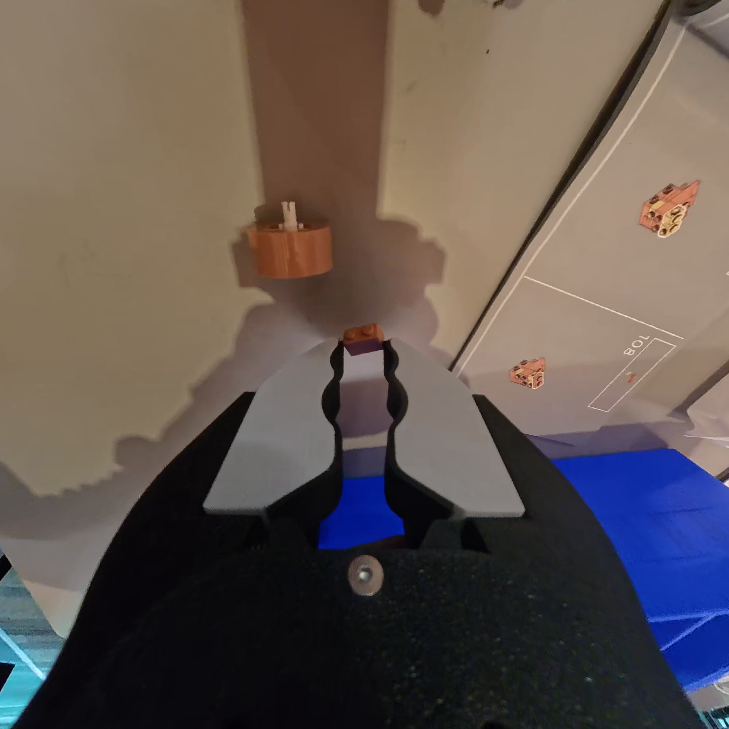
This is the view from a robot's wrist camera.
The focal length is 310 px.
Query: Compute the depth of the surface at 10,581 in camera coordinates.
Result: 73.0 in.
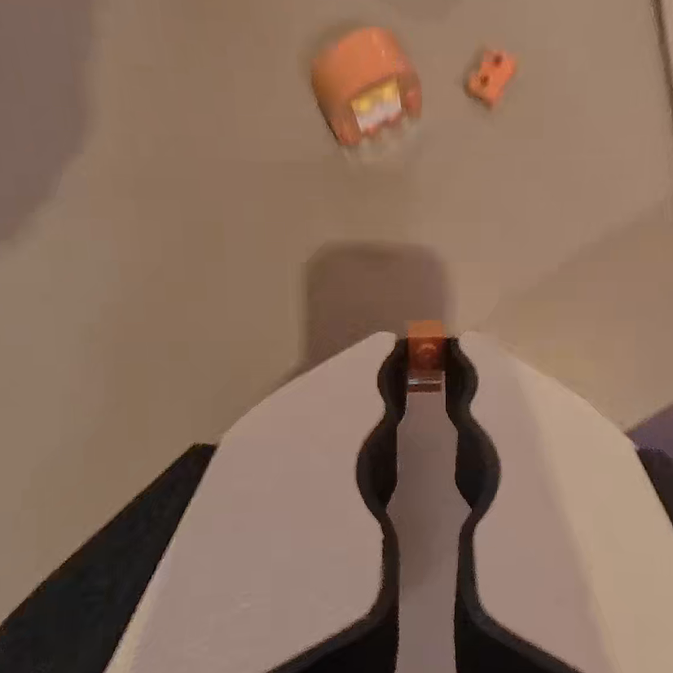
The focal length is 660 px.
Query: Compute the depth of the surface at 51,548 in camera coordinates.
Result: 9.5 in.
